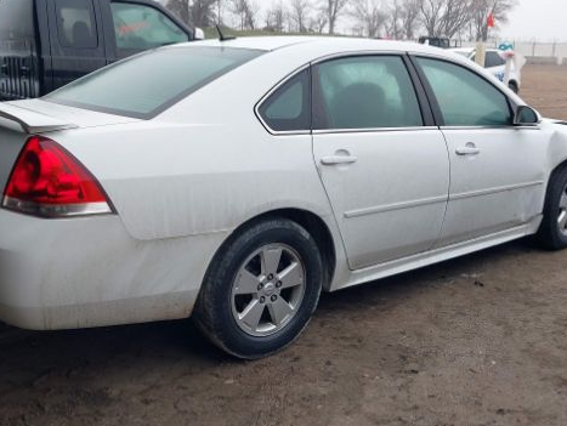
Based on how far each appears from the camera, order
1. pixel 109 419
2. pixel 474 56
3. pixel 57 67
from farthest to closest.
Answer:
pixel 474 56, pixel 57 67, pixel 109 419

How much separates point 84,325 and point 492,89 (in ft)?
10.3

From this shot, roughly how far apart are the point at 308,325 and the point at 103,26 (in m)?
4.11

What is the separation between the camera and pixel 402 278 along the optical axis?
4.69 metres

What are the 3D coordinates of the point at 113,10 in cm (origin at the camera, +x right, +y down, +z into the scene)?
(-167, -199, 671)

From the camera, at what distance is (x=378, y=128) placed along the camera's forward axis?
380 centimetres

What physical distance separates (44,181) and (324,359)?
64.2 inches

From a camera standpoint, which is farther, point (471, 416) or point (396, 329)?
point (396, 329)

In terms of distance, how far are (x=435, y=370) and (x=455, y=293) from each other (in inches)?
45.0

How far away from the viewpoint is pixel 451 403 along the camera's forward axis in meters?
3.06

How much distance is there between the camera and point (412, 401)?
3.07m

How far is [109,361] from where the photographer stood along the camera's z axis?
3.38m

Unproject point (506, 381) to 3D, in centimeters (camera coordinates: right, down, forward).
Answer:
(106, 80, 328)

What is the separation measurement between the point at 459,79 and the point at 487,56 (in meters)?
18.4

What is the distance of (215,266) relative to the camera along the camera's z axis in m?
3.10

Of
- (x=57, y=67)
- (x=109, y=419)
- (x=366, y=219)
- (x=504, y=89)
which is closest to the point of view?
(x=109, y=419)

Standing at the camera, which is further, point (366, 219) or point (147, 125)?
point (366, 219)

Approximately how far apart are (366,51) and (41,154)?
79.0 inches

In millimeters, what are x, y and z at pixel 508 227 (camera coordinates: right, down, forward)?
(1548, 101, 4791)

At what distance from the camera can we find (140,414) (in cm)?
290

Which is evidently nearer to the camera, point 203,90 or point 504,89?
point 203,90

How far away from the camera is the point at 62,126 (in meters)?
2.76

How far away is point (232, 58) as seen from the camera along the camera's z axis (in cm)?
355
